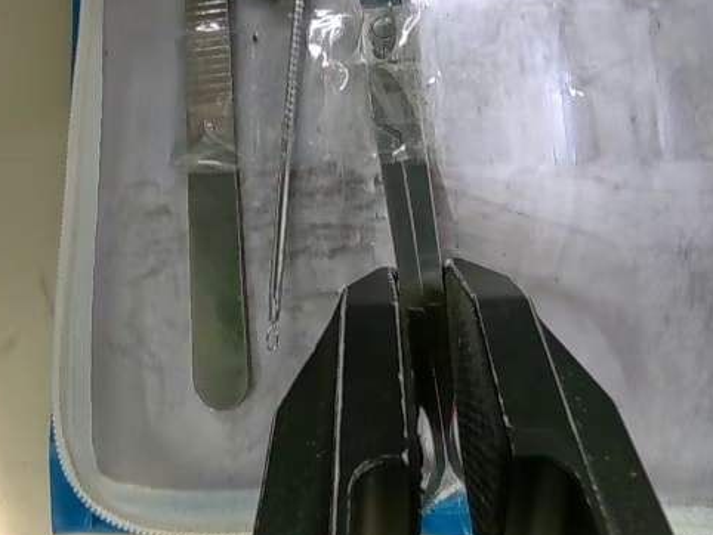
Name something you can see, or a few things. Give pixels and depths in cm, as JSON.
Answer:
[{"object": "scissors", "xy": [398, 144], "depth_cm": 11.4}, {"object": "flat tweezers", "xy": [215, 176], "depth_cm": 11.7}]

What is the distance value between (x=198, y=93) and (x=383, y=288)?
5.8 cm

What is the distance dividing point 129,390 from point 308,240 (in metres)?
0.05

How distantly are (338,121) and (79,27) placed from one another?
5.7 centimetres

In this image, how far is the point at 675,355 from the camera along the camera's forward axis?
0.11 m

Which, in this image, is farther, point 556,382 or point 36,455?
point 36,455

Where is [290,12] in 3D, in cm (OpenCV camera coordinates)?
(-1.3, -5.2, 11.5)

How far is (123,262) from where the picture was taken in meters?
0.12

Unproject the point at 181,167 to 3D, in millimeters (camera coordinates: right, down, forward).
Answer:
(-36, -20, 117)

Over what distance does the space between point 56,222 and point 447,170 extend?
0.08 m

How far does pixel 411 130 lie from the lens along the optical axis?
4.49 inches

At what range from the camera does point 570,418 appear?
64 millimetres

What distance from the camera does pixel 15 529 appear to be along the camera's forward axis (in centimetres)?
12.6

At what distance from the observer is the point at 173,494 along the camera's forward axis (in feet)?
0.39

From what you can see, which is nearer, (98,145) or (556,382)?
(556,382)

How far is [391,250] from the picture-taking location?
0.12 m

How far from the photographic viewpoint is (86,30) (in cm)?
11.7
